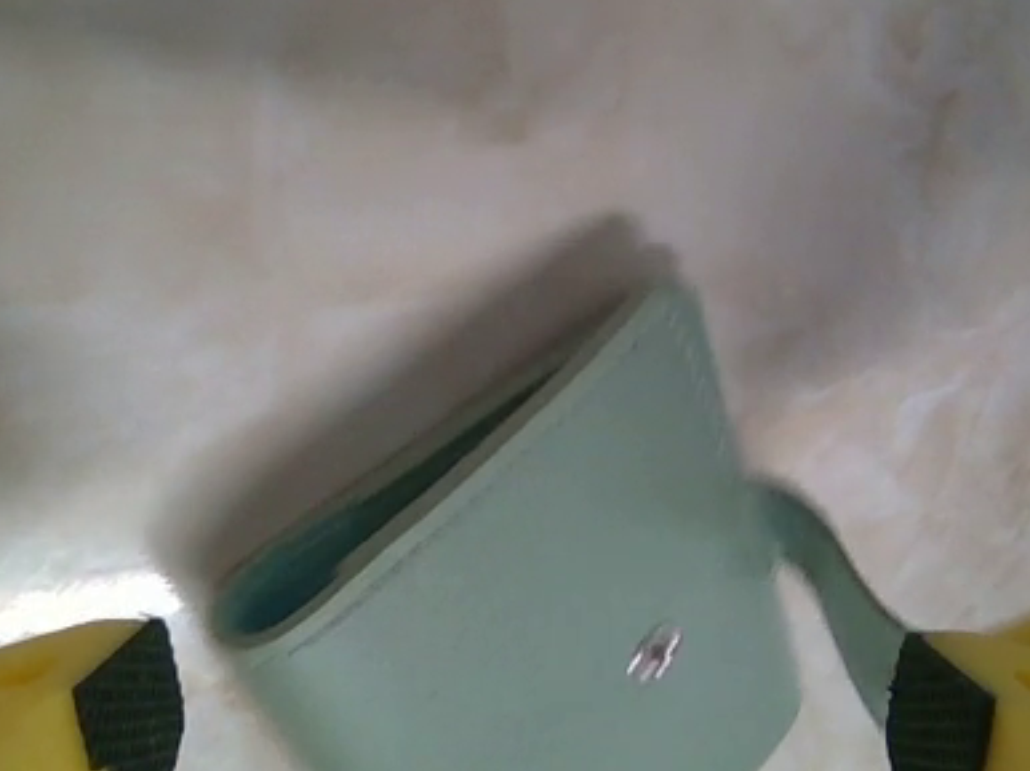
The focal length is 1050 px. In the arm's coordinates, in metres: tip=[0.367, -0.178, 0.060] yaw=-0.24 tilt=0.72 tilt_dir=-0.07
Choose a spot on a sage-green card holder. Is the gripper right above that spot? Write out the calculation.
Sage-green card holder: pixel (519, 652)
Spot straight below the gripper: (345, 527)
Gap right in the image ≈ 0.022 m
Gap up in the image ≈ -0.027 m
Image right, in the arm's axes = (cos(yaw), sin(yaw)) = (cos(-0.24), sin(-0.24)) = (0.971, -0.238)
Image up, in the arm's axes = (-sin(yaw), cos(yaw)) = (0.238, 0.971)
Move = gap right * image right + gap up * image up = 0.022 * (0.971, -0.238) + (-0.027) * (0.238, 0.971) = (0.015, -0.031) m
Target = tip + move = (0.367, -0.178) + (0.015, -0.031) = (0.382, -0.209) m
Distance to move = sqrt(0.015^2 + (-0.031)^2) = 0.034 m
Lined up (within 0.02 m)? 0.034 >= 0.02, so no
